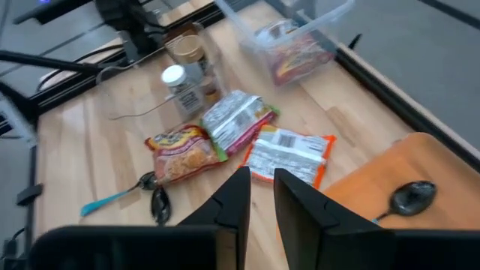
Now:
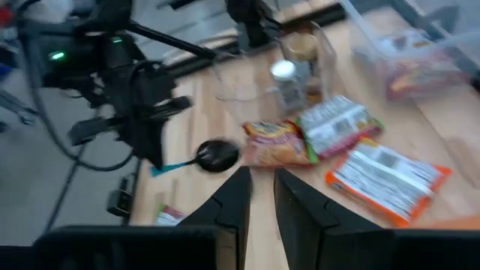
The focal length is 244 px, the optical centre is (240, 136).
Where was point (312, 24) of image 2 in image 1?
[194, 25]
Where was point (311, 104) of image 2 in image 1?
[211, 104]
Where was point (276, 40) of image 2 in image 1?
[164, 45]
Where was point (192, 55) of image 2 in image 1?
[76, 74]
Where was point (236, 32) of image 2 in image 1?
[121, 41]
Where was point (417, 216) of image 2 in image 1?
[318, 184]
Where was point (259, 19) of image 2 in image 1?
[142, 25]
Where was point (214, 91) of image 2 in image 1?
[109, 109]
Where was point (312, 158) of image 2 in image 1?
[221, 156]
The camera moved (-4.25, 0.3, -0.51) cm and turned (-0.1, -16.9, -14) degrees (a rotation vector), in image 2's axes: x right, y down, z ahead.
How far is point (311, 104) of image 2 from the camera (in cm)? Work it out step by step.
Same point in image 1: (211, 104)
Lens distortion: small
Without the rotation = (211, 104) rotated by (0.1, 16.9, 14) degrees = (292, 106)
Parallax in x = 292 - 311 = -19 px
Pixels from centre = 292 - 240 = 52 px
Depth = (focal length * move right - pixels from centre * move ahead) / parallax = (244 * (-4.25) - 52 * (-0.51)) / (-19) = (-1037 - (-26.52)) / (-19) = -1010.48 / (-19) = 53.2 cm
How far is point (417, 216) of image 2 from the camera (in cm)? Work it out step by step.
Same point in image 1: (318, 184)
Lens distortion: small
Without the rotation = (318, 184) rotated by (0.1, 16.9, 14) degrees = (390, 220)
Parallax in x = 390 - 417 = -27 px
Pixels from centre = 390 - 240 = 150 px
Depth = (focal length * move right - pixels from centre * move ahead) / parallax = (244 * (-4.25) - 150 * (-0.51)) / (-27) = (-1037 - (-76.5)) / (-27) = -960.5 / (-27) = 35.6 cm
